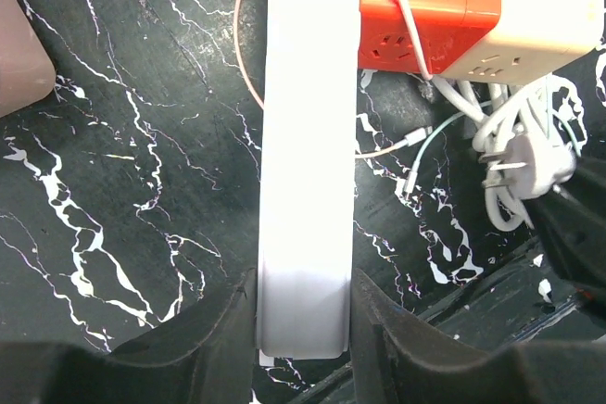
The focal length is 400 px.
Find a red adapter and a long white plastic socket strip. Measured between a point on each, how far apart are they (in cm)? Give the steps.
Red adapter: at (456, 22), depth ≈ 16.1 cm
Long white plastic socket strip: at (306, 218), depth ≈ 12.6 cm
Difference in the image plane ≈ 10.0 cm
Depth difference = 16.1 - 12.6 = 3.5 cm
Total distance = √(difference in the image plane² + depth difference²) = √(10.0² + 3.5²) = 10.6 cm
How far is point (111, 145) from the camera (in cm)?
26.0
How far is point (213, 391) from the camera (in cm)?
7.4
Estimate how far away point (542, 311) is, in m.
0.36
